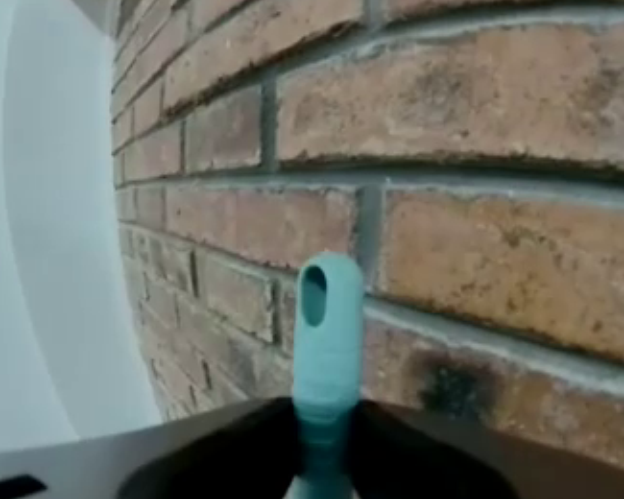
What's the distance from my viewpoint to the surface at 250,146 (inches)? The surface at 250,146 is at a depth of 7 inches.
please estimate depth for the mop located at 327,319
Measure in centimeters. The camera is separated from the mop located at 327,319 by 9 centimeters.
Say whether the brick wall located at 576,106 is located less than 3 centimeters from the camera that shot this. Nope
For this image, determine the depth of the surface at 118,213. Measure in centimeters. Relative to the camera, the surface at 118,213 sits at a depth of 46 centimeters.
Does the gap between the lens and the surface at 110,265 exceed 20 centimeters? Yep
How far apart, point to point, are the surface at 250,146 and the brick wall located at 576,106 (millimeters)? A straight line from the surface at 250,146 to the brick wall located at 576,106 would be 159 millimeters long.
